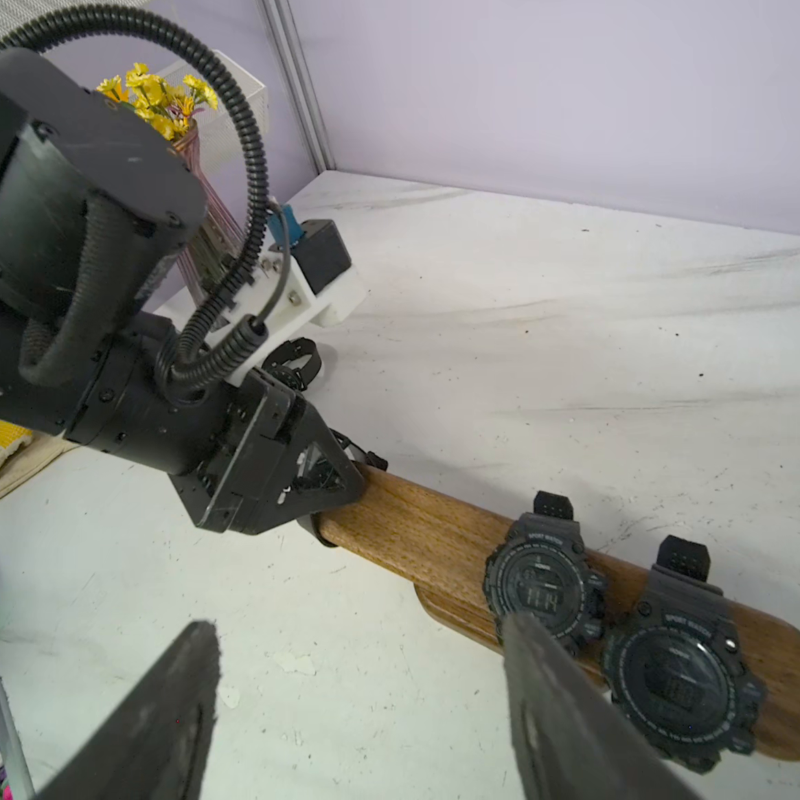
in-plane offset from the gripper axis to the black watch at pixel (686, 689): 5 in right; 4 in down
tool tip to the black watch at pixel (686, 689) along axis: 2 in
